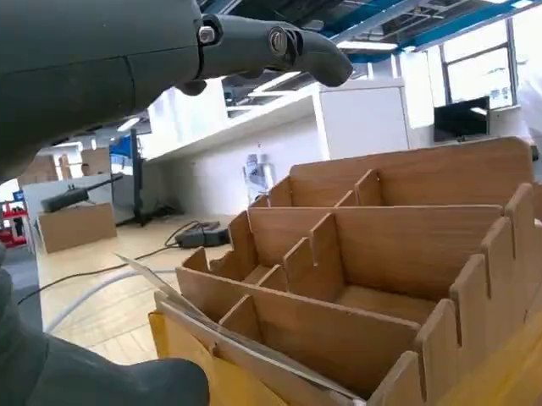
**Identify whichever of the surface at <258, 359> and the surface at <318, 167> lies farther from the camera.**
the surface at <318, 167>

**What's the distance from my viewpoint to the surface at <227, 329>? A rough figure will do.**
190 mm

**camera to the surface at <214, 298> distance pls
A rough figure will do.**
234 mm

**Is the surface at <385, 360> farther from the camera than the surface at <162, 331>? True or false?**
false

